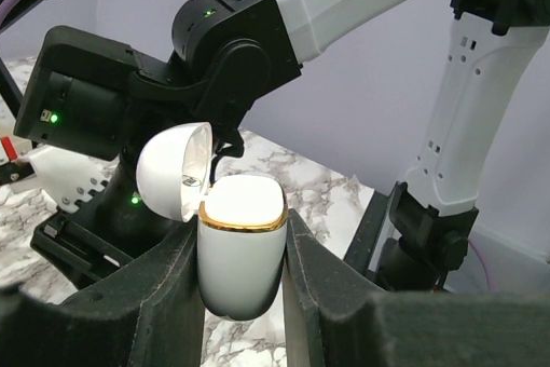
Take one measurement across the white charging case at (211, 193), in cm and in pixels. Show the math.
Real size: about 5.7 cm
Edge pixels: (172, 128), (274, 298)
Apparent size = sqrt((274 - 172)^2 + (298 - 128)^2) = 198 px
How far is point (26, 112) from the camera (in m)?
0.23
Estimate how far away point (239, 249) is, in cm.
10.0
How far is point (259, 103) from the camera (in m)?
0.86
